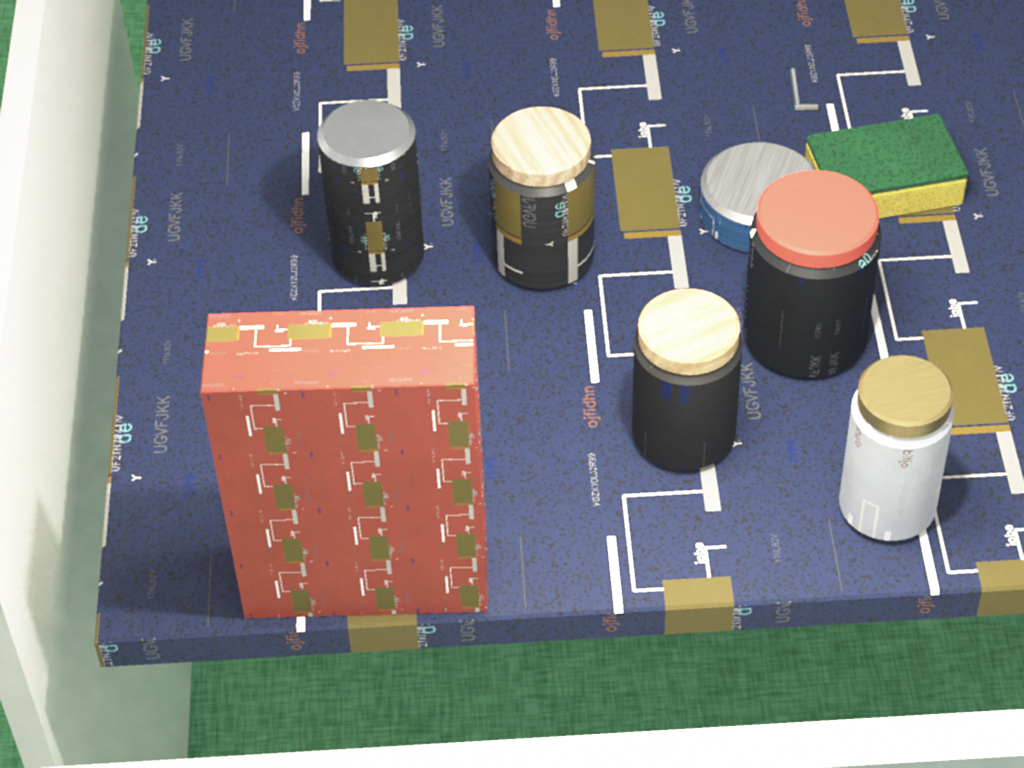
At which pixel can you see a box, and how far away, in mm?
(349, 459), 1289 mm

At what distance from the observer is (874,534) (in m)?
1.42

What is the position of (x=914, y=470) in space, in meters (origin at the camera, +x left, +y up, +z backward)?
(-0.244, -0.052, -1.373)

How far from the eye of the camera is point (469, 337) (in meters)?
1.26

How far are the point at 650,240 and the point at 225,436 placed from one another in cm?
44.9

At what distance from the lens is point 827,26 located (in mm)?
1761

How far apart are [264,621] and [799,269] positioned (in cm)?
40.5

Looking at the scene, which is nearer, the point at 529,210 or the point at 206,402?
the point at 206,402

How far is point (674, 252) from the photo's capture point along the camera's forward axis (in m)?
1.60

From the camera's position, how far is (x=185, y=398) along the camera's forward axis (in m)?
1.53

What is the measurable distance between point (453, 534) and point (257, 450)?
0.446 feet

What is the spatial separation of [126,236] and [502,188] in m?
0.52

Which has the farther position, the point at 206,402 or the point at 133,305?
the point at 133,305

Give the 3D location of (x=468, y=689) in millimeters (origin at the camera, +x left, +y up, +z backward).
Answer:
(41, -291, -2158)

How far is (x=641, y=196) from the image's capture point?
64.66 inches

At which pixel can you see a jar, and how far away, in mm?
(811, 273), 1444 mm

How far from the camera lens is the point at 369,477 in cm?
130.1

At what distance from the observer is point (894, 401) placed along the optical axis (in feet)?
4.45

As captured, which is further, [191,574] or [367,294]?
[367,294]
